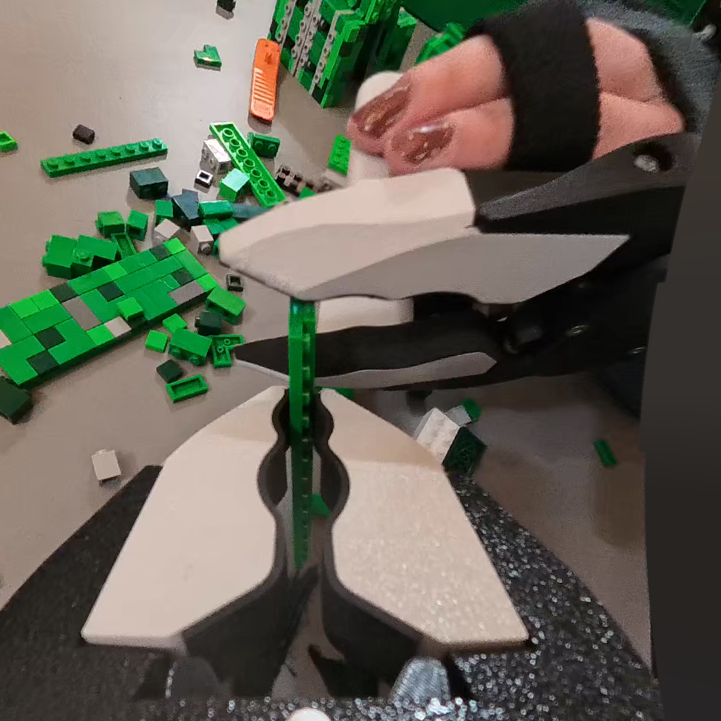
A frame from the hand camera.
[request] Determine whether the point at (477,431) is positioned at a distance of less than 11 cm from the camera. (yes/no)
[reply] No
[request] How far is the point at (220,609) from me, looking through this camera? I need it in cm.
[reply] 6.0
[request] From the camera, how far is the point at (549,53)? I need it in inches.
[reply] 4.8
